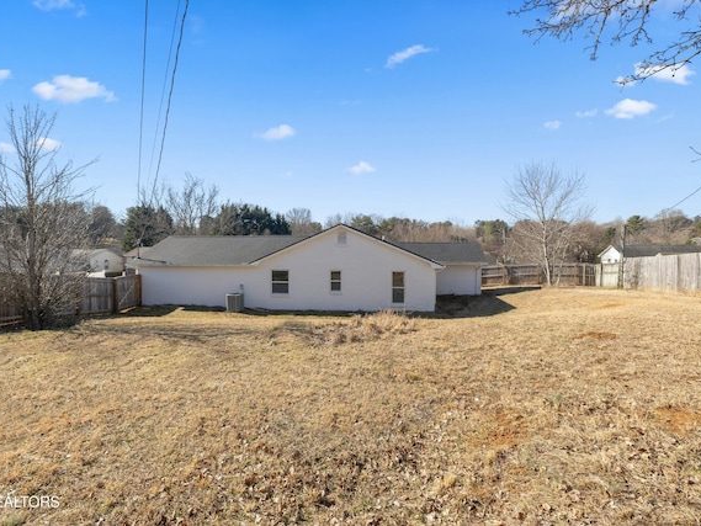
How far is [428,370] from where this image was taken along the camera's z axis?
275 inches

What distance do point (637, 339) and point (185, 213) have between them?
44848 millimetres

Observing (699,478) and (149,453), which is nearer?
(699,478)

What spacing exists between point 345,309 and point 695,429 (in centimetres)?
1542

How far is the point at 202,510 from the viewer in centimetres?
357

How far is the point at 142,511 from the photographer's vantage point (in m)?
3.58

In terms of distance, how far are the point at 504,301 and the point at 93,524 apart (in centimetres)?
2049

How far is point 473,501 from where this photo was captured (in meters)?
3.52

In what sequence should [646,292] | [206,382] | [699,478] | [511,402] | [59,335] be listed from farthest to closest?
[646,292] > [59,335] > [206,382] > [511,402] > [699,478]

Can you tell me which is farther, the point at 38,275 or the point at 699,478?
the point at 38,275

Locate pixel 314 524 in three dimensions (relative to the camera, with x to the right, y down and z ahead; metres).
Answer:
(-0.30, 2.18, 3.38)

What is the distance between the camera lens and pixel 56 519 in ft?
11.6

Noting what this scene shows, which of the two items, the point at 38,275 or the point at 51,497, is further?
the point at 38,275

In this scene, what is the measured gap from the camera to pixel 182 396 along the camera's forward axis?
6.20 metres

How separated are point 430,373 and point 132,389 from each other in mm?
4901

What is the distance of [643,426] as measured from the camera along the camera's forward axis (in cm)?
441

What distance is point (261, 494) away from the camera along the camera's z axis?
12.4 feet

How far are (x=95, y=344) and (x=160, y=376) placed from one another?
3774mm

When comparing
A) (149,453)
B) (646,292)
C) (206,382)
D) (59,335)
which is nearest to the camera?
(149,453)

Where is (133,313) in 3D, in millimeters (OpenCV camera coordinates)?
(-9496, 2222, 17641)

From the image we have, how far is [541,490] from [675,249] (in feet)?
153

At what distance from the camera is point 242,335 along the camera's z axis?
34.9ft

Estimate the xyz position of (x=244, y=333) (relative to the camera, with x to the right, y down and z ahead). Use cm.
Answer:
(-290, 193, 1109)
